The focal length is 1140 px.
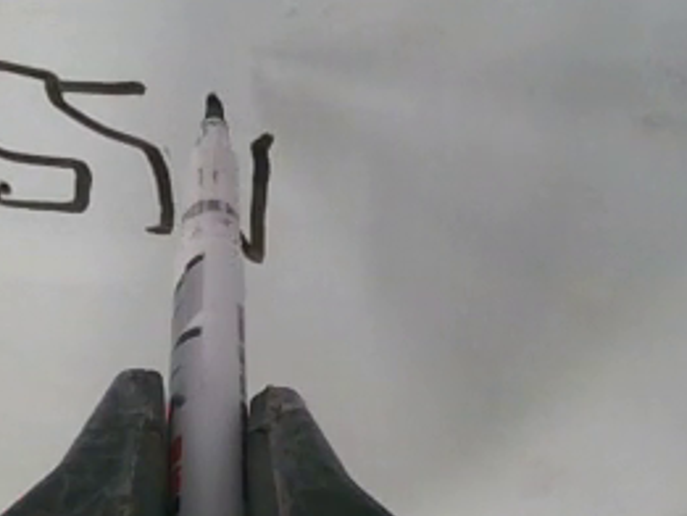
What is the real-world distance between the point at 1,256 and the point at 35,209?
2.2 centimetres

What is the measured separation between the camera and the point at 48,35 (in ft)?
0.658

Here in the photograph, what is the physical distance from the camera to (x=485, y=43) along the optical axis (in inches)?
7.21

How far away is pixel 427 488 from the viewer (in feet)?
0.935

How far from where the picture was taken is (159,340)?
0.268 metres

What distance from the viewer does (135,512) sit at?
0.323ft

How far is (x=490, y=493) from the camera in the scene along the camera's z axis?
282 mm

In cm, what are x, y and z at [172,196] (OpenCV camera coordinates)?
(-3.5, -1.2, 22.7)

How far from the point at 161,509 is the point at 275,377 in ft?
0.506

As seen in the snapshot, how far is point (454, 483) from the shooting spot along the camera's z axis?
0.281 meters

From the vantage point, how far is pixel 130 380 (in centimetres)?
14.4

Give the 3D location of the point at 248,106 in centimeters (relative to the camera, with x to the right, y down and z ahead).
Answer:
(-1.7, -2.7, 20.4)

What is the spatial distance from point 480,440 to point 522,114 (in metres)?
0.099

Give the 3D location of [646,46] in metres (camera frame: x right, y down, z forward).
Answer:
(0.045, -0.032, 0.177)

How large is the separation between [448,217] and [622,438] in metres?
0.074

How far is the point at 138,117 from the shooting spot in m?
0.212
